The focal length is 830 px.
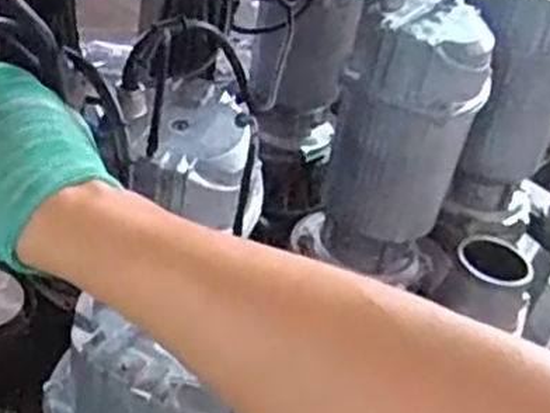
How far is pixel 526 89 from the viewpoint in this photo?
97.1 centimetres

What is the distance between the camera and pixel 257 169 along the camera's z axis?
2.194 feet

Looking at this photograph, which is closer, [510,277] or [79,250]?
[79,250]

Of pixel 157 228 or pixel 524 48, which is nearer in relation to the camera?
pixel 157 228

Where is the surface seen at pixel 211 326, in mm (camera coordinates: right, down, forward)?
(-28, 51, 365)

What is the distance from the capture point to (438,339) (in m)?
0.34

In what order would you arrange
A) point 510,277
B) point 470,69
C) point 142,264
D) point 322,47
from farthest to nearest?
point 322,47 > point 510,277 > point 470,69 > point 142,264

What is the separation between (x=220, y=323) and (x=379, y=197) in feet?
1.71

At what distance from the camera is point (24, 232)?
387 millimetres

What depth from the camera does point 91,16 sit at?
172.9 cm

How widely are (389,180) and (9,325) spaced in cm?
40.9

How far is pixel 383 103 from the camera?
0.81 meters

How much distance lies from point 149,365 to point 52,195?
0.10 meters

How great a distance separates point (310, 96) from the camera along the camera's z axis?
110.0cm

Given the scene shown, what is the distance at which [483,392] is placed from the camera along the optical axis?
33.3cm

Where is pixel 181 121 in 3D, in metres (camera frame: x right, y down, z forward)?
(-0.069, -0.063, 0.612)

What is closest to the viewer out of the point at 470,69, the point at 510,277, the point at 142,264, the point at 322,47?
the point at 142,264

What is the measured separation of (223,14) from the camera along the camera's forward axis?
0.71 meters

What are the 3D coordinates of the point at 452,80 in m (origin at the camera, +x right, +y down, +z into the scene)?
(0.159, -0.116, 0.781)

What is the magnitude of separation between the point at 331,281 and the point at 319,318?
1.7 cm

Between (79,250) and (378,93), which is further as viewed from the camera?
(378,93)

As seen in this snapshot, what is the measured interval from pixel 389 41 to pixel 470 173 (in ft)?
1.03

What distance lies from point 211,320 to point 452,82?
0.48 m
